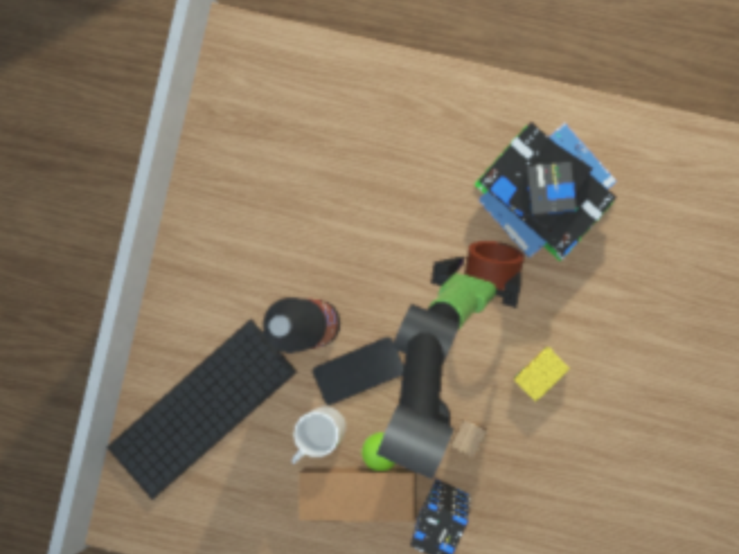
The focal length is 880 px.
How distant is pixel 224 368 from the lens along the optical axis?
1620 mm

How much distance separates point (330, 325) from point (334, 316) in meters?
0.06

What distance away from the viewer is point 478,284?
4.583ft

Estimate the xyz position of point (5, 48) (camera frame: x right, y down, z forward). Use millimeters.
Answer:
(-948, -595, 2420)

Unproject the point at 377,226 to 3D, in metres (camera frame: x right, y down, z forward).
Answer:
(0.016, -0.091, 1.615)

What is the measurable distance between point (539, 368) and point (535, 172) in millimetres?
344

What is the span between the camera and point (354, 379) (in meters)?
1.60

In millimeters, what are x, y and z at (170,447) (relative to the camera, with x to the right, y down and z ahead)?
(-362, 312, 1627)

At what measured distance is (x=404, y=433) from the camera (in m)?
1.06

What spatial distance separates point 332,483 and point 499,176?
613mm

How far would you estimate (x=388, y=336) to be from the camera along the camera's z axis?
1597 mm

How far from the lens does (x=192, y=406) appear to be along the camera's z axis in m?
1.62

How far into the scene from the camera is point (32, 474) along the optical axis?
7.767ft

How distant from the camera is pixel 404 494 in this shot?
1535mm

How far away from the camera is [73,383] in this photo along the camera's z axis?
2364 millimetres
